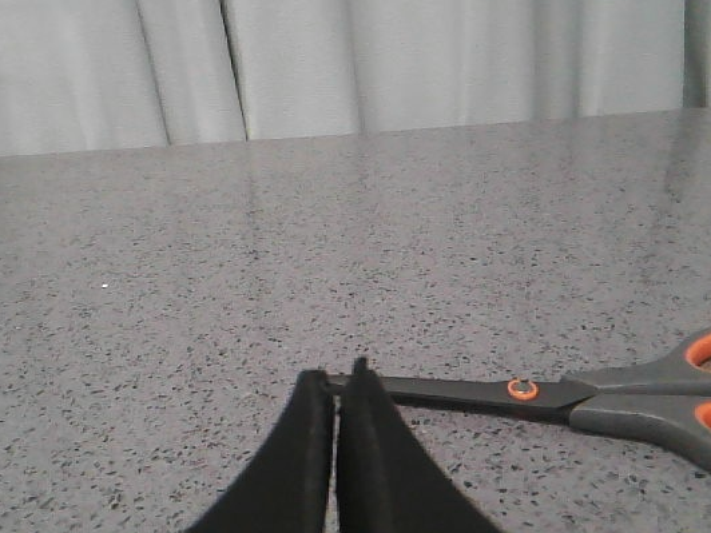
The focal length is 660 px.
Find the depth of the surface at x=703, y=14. 57.8cm
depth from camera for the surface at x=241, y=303 32.9cm
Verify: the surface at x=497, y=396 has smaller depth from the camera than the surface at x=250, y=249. Yes
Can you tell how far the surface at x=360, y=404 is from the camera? 10.0cm
